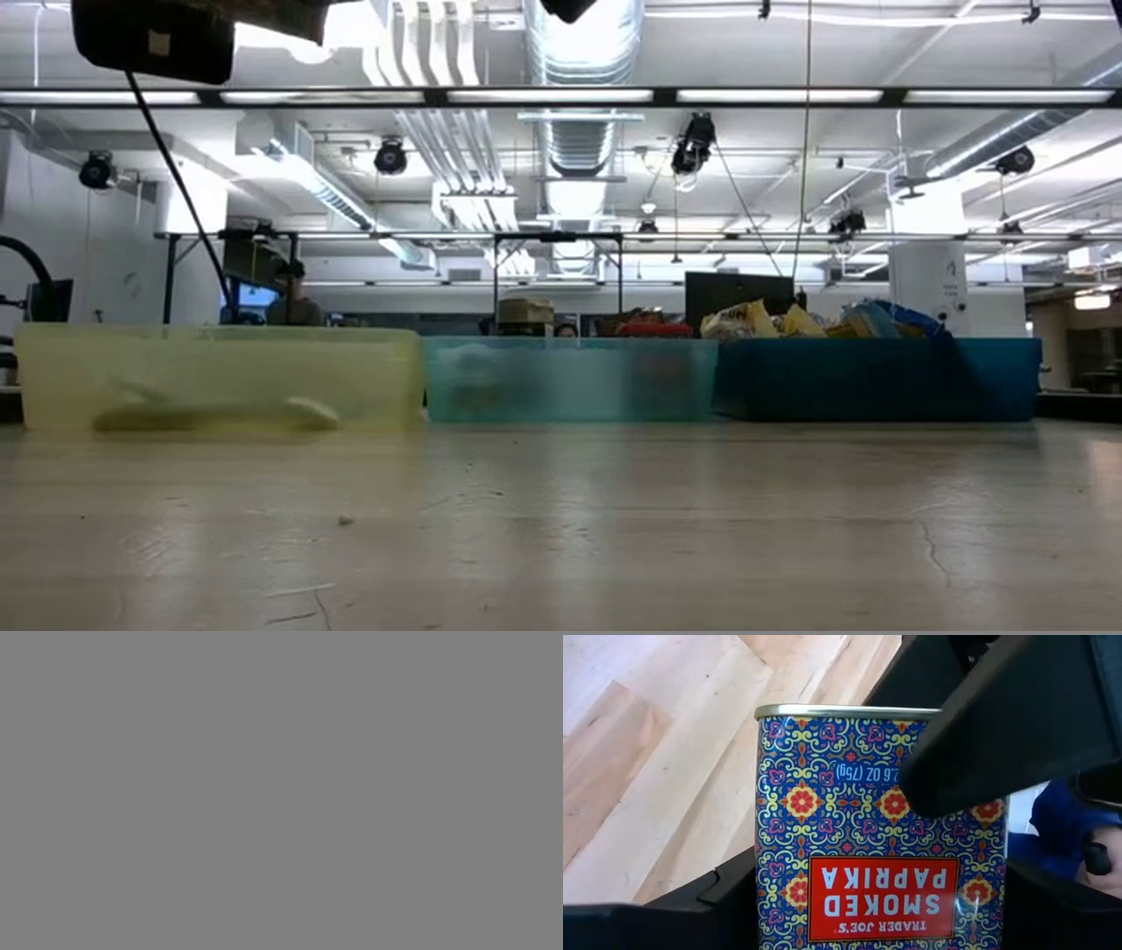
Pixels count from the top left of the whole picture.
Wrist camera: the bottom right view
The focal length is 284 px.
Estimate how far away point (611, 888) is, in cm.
20.5
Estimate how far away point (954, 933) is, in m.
0.07
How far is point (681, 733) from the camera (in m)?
0.23
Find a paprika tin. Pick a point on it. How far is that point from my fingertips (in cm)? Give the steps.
Where the fingertips would meet: at (871, 845), depth ≈ 11.0 cm
Paprika tin: at (878, 832), depth ≈ 6.6 cm
Ahead = object depth - fingertip depth = 6.6 - 11.0 = -4.4 cm
Right of the fingertips ≈ -0.2 cm
Down from the fingertips ≈ -1.1 cm
Distance = √(ahead² + right² + down²) = √((-4.4)² + (-0.2)² + (-1.1)²) = 4.5 cm
